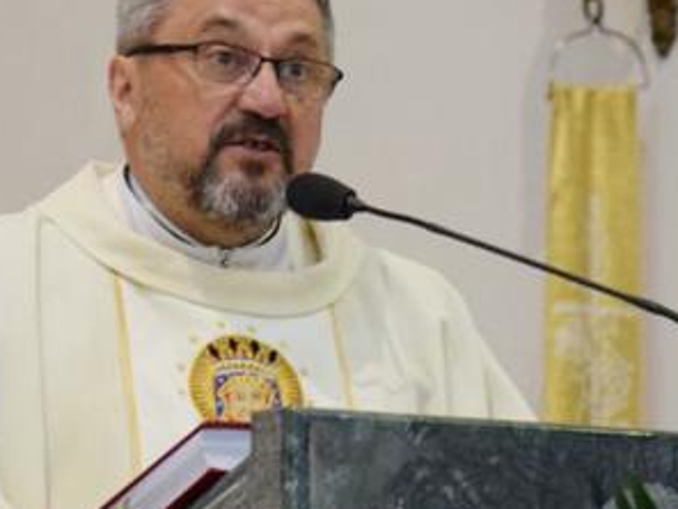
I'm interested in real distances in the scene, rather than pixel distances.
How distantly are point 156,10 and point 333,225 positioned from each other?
68 centimetres

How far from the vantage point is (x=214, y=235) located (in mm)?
9460

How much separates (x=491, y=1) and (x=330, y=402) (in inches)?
156

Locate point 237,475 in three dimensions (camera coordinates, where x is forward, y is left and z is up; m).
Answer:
(5.97, 0.10, -0.22)

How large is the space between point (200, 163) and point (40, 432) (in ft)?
2.22

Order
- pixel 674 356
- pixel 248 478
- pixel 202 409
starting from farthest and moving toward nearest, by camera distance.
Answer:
pixel 674 356
pixel 202 409
pixel 248 478

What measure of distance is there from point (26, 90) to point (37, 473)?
6897 mm

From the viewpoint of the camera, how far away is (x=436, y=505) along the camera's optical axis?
5771 mm

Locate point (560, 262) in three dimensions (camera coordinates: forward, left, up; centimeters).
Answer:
(1218, -45, -2)

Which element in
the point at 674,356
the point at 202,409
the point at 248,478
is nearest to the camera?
the point at 248,478

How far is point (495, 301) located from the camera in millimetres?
13178

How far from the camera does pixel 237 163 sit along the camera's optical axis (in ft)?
30.3

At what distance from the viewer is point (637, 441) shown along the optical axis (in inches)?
245

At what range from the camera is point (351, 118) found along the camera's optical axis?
13943 mm

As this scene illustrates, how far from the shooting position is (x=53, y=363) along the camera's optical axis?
29.4ft

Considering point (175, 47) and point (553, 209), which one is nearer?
point (175, 47)

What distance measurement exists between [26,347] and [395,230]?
498 centimetres

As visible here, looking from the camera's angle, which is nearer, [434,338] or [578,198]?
[434,338]

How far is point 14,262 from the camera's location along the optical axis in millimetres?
9130

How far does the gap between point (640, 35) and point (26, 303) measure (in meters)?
3.64

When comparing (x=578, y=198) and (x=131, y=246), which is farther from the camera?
(x=578, y=198)

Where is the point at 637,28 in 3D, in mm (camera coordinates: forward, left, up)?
(12445, -626, 473)

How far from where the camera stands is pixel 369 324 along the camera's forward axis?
9.68 m
